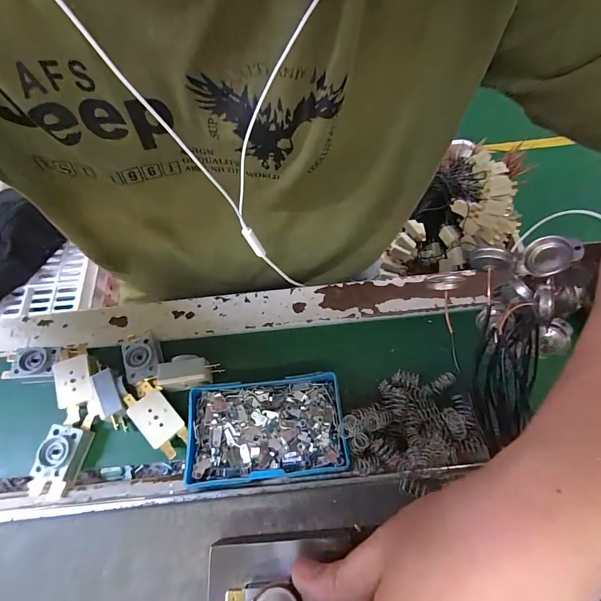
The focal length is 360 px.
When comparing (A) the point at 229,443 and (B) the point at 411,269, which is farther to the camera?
(B) the point at 411,269

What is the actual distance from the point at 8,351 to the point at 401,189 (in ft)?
1.20

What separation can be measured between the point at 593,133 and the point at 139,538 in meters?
0.35

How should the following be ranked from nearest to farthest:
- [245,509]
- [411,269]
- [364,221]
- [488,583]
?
[488,583] → [245,509] → [364,221] → [411,269]

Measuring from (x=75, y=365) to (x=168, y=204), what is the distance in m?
0.15

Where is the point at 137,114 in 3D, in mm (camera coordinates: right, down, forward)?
(-102, -116, 224)

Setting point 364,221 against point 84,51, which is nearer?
point 84,51

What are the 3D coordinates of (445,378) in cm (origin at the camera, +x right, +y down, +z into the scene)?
(11.8, 6.4, 29.2)

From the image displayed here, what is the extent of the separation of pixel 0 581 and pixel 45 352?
0.15m

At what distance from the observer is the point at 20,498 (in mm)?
263

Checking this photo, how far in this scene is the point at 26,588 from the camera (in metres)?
0.22

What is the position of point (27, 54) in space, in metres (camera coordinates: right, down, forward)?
(-0.143, -0.129, 0.188)

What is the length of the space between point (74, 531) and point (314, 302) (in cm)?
23.9

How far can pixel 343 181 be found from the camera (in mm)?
281

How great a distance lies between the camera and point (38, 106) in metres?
0.21

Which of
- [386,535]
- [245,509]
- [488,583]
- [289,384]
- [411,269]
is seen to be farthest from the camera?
[411,269]

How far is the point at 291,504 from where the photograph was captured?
236 mm

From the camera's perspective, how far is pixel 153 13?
180mm

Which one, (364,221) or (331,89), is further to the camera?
(364,221)

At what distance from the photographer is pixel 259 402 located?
0.930 feet

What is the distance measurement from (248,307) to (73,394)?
0.16 m

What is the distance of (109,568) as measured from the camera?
0.725 feet

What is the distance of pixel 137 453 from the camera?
292mm
